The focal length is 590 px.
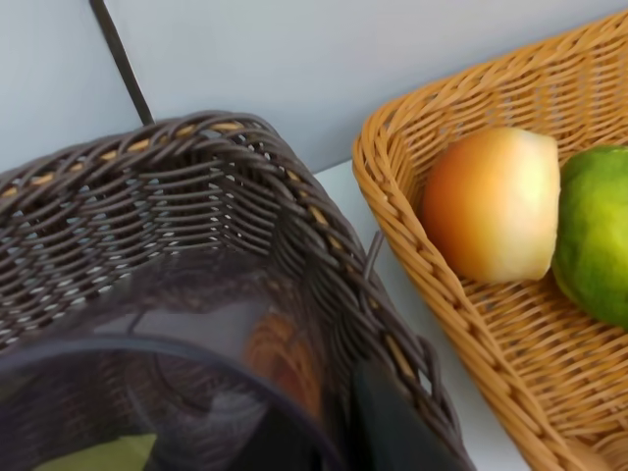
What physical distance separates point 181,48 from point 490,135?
0.417ft

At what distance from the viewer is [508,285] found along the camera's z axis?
0.923ft

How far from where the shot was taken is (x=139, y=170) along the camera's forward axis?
0.238 meters

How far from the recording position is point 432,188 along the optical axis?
25.2 centimetres

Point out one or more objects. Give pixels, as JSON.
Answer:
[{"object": "translucent purplish cup", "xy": [128, 392]}]

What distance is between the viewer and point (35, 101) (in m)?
0.232

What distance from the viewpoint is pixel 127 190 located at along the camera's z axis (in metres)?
0.239

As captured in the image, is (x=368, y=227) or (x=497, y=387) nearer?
(x=497, y=387)

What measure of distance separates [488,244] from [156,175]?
0.439 feet

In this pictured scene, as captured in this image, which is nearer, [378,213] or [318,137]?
[378,213]

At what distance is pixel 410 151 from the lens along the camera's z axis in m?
0.280

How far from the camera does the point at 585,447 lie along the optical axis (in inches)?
9.39

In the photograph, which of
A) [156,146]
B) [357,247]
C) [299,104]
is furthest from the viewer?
[299,104]

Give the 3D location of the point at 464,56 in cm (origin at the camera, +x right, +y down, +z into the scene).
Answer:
(7.5, -9.4, 31.0)

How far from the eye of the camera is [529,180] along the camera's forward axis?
229 millimetres

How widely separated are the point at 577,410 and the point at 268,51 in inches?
7.74

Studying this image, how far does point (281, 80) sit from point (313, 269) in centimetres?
9.1

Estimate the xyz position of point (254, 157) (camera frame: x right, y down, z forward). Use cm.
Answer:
(-2.5, -3.1, 22.7)
